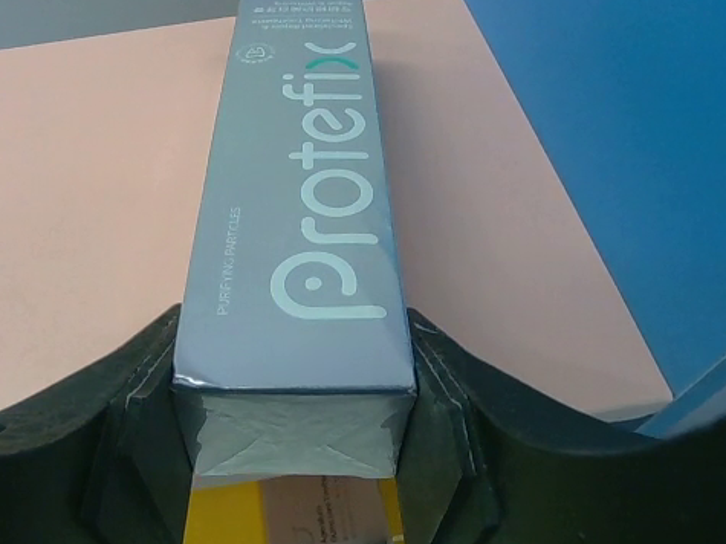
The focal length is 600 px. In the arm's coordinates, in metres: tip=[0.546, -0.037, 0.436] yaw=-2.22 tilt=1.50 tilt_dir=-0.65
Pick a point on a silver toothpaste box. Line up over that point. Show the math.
Silver toothpaste box: pixel (300, 176)
Spot straight below the gripper: (284, 310)
Error right in the picture ≈ 0.004 m
Error up in the picture ≈ 0.026 m
Picture right, in the arm's axes = (cos(yaw), sin(yaw)) = (cos(-2.22), sin(-2.22)) = (-0.605, -0.797)
Picture up, in the arm's axes = (-sin(yaw), cos(yaw)) = (0.797, -0.605)
Move = error right × picture right + error up × picture up = 0.004 × (-0.605, -0.797) + 0.026 × (0.797, -0.605) = (0.018, -0.019) m
Target = tip + move = (0.546, -0.037) + (0.018, -0.019) = (0.564, -0.056) m
Distance to move = √(0.018² + (-0.019)²) = 0.026 m
Lined up already (within 0.02 m)? 0.026 ≥ 0.02, so no
